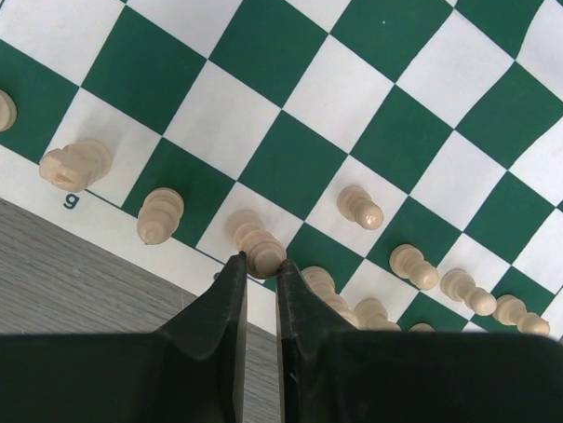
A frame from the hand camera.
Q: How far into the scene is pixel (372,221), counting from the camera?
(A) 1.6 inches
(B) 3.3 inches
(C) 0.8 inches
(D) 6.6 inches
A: D
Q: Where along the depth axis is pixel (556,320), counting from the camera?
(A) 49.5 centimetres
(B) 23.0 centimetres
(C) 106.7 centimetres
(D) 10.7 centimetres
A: B
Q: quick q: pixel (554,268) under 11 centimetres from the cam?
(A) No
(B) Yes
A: A
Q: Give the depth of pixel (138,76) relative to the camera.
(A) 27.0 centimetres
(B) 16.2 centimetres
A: B
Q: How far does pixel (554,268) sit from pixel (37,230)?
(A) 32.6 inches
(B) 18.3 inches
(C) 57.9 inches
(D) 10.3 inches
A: D
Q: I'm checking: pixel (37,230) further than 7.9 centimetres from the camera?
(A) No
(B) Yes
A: B
